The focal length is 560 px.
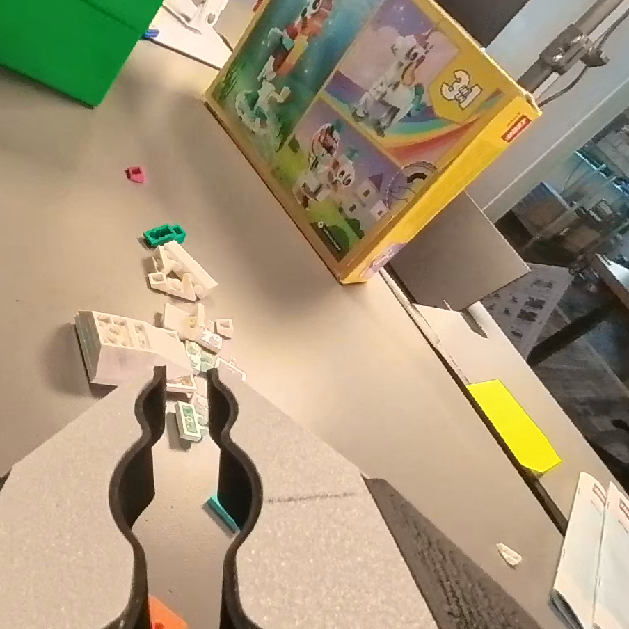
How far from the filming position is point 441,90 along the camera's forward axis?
0.381 m

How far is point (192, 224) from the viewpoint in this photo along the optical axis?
1.084ft

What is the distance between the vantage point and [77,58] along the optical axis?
317 mm

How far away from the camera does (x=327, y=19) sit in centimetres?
42.0

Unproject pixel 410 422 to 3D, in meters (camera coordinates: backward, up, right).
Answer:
(-0.349, -0.067, 0.052)

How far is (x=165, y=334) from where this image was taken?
0.230m

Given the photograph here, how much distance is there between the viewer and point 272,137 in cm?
44.2

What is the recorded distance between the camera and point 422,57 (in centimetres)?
38.7

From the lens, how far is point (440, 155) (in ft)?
1.247

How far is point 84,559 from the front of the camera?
0.070 metres
